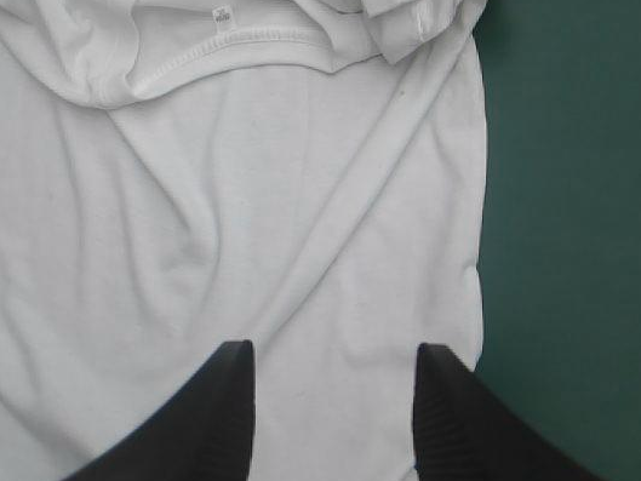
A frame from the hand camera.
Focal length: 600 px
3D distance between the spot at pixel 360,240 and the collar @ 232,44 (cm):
16.5
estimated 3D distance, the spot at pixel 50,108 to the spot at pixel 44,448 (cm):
23.2
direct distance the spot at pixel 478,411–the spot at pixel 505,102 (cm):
31.1
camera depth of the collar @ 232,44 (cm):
41.2
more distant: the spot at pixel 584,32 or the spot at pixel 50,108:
spot at pixel 50,108
